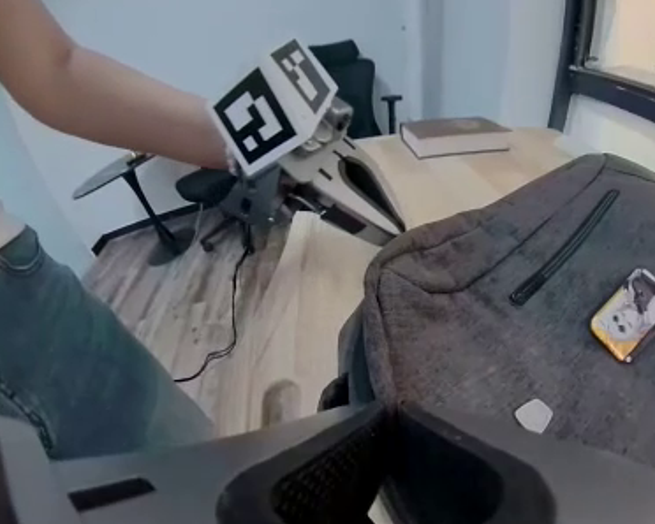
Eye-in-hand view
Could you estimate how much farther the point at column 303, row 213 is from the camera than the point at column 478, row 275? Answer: 23.8 centimetres.
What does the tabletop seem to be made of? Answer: Light-coloured wood
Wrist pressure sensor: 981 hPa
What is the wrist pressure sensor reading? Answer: 981 hPa
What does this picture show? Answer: A person's arm with a gripper device bearing black-and-white square markers reaches over a light wooden table that holds a dark bag and a thick book, with an office chair behind.
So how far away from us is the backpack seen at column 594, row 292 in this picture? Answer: 13.4 centimetres.
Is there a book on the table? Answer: Yes, there is.
